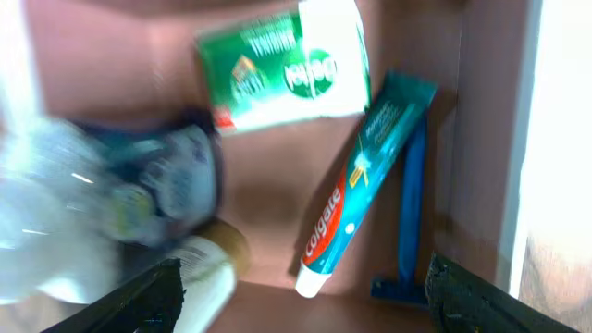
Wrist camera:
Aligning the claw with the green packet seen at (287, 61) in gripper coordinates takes 0.005 meters left and 0.054 meters up.
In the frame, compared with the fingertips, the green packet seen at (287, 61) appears higher.
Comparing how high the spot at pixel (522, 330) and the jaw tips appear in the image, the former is lower.
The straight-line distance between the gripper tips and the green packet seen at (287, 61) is 0.102 meters.
